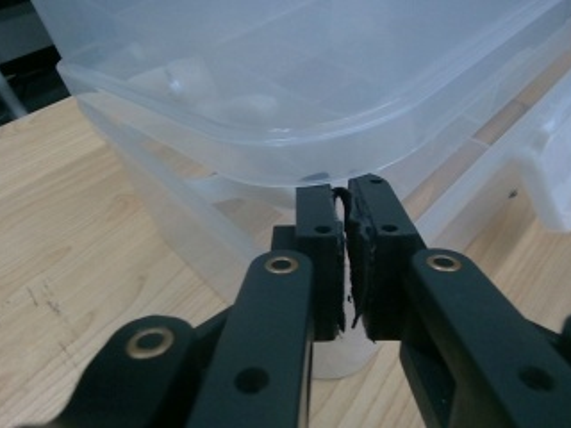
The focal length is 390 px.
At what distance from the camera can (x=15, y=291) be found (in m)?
0.25

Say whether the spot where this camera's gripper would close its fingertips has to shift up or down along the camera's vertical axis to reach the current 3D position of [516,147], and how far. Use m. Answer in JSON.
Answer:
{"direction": "up", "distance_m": 0.025}

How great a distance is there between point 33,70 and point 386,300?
2145mm

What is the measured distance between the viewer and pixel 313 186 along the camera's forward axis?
10.9 cm

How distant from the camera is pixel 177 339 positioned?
6.2 cm

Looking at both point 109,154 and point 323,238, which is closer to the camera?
point 323,238

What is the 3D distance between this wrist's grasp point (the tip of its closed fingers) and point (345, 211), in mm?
9

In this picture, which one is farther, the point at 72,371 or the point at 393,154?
the point at 72,371

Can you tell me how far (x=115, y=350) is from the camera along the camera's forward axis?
2.35 inches

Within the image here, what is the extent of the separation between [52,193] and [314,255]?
28.5 cm

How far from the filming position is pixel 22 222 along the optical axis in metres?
0.29

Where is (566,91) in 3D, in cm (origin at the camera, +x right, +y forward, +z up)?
(13.5, 17.5, 5.9)

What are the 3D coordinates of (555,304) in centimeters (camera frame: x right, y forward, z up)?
(15.4, 20.9, -5.1)

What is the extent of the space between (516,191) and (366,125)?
21.7 cm

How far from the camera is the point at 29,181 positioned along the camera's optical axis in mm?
316

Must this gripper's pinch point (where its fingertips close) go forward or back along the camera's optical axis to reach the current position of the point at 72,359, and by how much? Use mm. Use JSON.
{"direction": "forward", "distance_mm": 106}

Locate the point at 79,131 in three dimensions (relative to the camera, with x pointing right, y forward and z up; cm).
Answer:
(-18.2, 35.6, 7.4)

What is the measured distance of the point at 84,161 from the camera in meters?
0.33

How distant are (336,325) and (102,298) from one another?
19.1 centimetres

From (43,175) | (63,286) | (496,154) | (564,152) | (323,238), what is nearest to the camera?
(323,238)

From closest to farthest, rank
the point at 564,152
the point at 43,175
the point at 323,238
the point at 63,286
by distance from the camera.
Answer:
the point at 323,238, the point at 564,152, the point at 63,286, the point at 43,175

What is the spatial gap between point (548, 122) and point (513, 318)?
14.4 cm

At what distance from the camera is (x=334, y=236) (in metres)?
0.09

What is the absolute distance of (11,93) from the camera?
4.618ft

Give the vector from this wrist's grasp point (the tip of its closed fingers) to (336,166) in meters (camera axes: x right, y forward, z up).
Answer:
(0.002, 0.002, 0.009)
